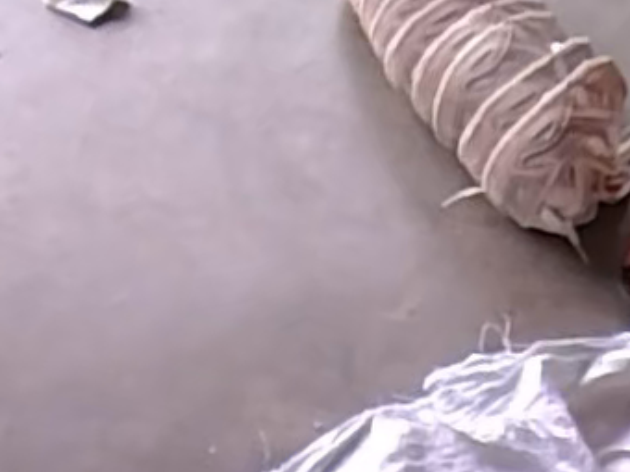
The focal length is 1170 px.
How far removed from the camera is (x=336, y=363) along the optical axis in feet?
3.387

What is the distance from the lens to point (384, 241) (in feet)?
3.755

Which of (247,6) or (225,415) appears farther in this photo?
(247,6)

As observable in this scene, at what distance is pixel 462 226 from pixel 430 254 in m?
0.043

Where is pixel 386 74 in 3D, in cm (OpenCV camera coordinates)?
(7.9, -17.6, 127.0)

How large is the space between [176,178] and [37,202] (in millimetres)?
134

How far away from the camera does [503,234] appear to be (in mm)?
1134

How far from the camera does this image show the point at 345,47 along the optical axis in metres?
1.351

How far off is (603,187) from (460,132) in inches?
5.87

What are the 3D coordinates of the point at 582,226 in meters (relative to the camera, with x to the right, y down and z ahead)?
(0.264, -0.009, 1.130)

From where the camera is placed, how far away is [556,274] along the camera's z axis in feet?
3.625

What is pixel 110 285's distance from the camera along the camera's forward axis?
43.80 inches

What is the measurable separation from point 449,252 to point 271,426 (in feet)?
0.866

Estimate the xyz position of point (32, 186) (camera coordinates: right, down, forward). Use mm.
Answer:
(-273, -50, 1190)

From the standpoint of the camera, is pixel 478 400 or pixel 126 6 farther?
pixel 126 6

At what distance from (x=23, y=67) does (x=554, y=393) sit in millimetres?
706

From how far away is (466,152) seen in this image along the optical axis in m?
1.129

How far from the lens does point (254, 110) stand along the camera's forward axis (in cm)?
126.2

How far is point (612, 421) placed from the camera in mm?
966

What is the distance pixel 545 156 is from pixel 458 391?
0.800ft
